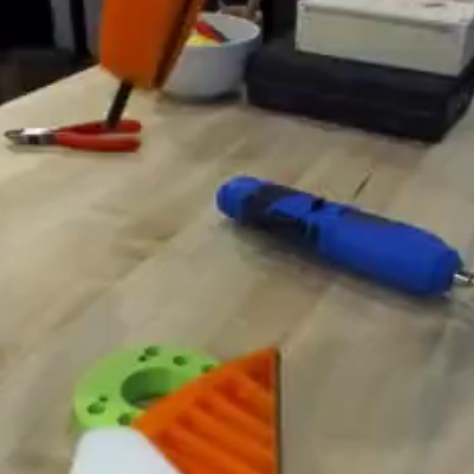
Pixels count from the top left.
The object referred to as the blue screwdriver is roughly 215 mm long.
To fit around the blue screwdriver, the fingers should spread 45 mm.
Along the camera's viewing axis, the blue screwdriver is 541 mm out.
